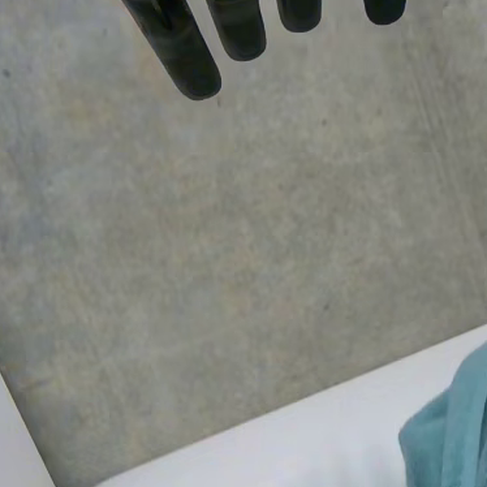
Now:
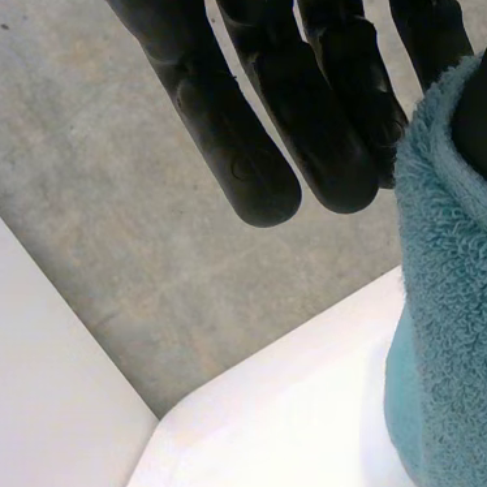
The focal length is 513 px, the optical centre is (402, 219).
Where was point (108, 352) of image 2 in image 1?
[29, 421]
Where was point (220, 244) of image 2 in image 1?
[177, 326]
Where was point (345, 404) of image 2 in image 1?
out of view
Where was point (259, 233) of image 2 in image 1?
[220, 322]
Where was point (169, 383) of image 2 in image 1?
[88, 464]
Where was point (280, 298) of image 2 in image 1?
[227, 392]
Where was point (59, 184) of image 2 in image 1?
[21, 237]
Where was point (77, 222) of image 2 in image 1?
[30, 279]
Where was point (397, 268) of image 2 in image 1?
[354, 381]
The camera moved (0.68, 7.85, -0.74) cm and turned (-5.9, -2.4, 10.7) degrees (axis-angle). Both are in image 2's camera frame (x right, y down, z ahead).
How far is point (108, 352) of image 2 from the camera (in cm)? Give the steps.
Match in image 1: (29, 421)
Lens distortion: too large to triangulate
Estimated depth ≈ 62.7 cm
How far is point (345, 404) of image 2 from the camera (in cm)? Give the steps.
Match in image 1: out of view, so can't triangulate
Estimated depth ≈ 43.0 cm
